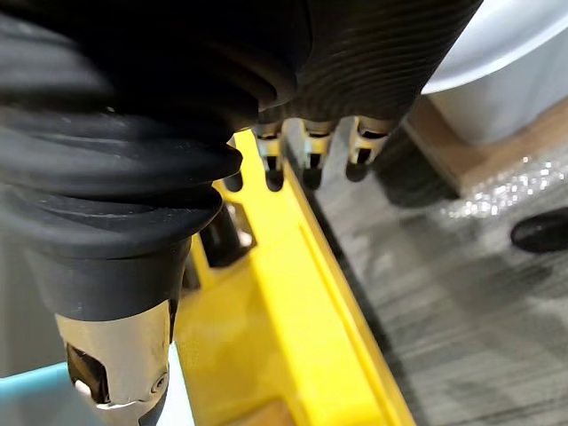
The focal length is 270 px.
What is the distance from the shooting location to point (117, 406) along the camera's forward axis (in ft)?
0.221

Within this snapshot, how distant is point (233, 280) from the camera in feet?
1.756

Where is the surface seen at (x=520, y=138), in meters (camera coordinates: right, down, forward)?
(0.369, -0.132, 0.401)

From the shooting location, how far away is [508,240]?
0.475 m

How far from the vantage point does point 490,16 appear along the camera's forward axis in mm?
143

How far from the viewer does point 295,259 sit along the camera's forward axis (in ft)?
1.507

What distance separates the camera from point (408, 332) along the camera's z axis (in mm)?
549

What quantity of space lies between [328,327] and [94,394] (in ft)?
1.310

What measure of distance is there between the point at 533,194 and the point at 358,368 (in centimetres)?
42.2

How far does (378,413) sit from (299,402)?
0.418 ft

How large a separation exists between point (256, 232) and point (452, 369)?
1.486 feet

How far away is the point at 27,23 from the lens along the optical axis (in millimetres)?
36

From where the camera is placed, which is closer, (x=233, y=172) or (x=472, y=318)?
(x=233, y=172)

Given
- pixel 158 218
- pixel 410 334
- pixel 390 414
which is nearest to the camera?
pixel 158 218

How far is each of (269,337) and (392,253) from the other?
311 mm

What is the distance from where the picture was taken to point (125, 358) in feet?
0.210

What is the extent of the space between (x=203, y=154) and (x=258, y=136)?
0.085 metres

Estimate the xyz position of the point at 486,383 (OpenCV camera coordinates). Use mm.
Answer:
(378, 287, 478)

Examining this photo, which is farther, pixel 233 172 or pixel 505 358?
pixel 505 358

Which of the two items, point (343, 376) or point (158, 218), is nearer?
point (158, 218)

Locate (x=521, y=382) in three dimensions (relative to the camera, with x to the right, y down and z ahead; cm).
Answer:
(42.2, 27.1, 45.3)

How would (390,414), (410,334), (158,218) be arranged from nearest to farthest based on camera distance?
(158,218) < (390,414) < (410,334)

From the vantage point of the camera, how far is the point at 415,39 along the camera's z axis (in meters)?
0.063
